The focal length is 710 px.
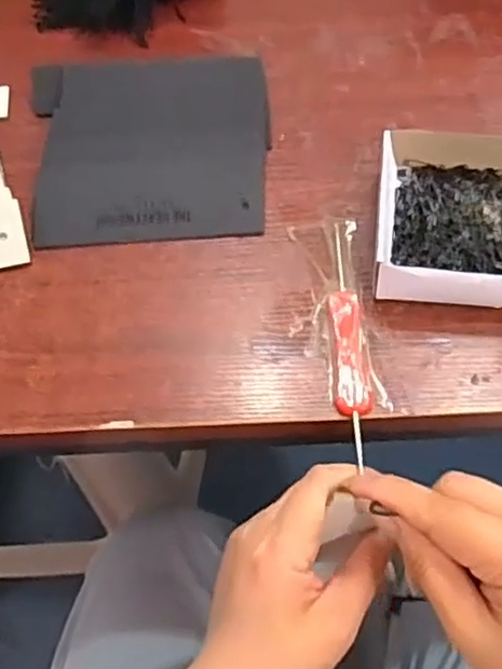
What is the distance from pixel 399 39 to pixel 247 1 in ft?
0.41

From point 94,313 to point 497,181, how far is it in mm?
230

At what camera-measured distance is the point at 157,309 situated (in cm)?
35.9

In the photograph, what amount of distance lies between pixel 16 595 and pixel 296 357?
822 millimetres

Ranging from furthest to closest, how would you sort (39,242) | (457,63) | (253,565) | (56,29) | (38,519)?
1. (38,519)
2. (56,29)
3. (457,63)
4. (39,242)
5. (253,565)

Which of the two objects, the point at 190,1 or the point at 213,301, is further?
the point at 190,1

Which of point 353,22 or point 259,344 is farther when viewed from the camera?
point 353,22

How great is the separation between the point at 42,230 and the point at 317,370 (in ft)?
0.57

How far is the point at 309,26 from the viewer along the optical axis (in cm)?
48.9

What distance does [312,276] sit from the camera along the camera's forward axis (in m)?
0.36

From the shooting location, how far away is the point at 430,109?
43.1cm

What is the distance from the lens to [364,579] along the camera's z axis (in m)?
0.30

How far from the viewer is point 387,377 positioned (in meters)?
0.33

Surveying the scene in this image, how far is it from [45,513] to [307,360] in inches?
30.55

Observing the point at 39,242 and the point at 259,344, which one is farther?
the point at 39,242

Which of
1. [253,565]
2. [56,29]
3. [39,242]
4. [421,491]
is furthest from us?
[56,29]

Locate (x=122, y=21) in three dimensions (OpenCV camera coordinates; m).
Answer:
(-0.090, -0.220, 0.487)

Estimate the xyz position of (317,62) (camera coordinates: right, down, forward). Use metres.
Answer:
(0.045, -0.183, 0.463)

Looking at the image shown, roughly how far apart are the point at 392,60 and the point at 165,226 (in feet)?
0.66

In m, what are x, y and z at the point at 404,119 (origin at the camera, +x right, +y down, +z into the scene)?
(0.095, -0.134, 0.428)

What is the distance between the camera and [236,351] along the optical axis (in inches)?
13.51

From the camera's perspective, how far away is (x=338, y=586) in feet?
0.98

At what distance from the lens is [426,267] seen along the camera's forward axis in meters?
0.35
